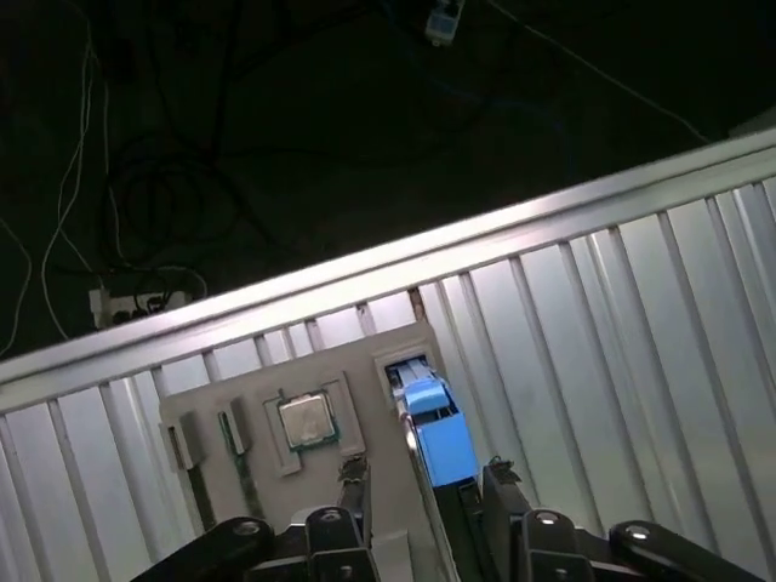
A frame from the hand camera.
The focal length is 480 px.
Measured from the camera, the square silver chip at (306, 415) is thirty-three centimetres away.
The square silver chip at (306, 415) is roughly three centimetres across.
